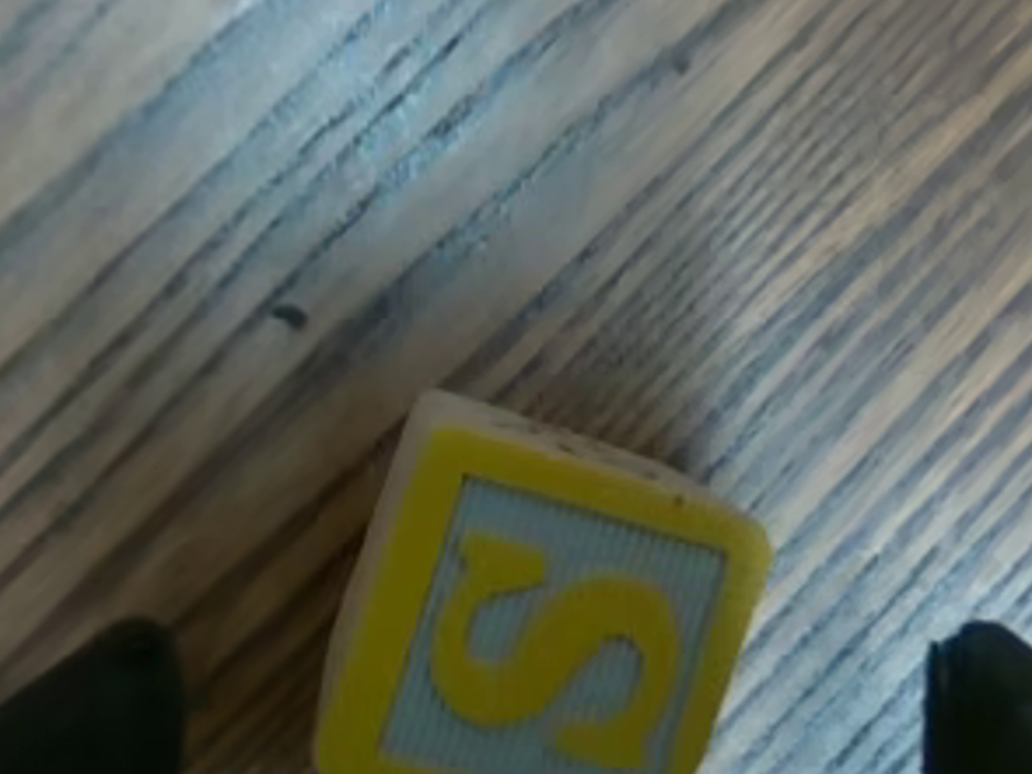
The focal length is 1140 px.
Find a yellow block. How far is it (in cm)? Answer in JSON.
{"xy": [554, 590], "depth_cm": 8.8}
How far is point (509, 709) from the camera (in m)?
0.09
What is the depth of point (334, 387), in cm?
11.7
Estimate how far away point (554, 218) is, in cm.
12.0
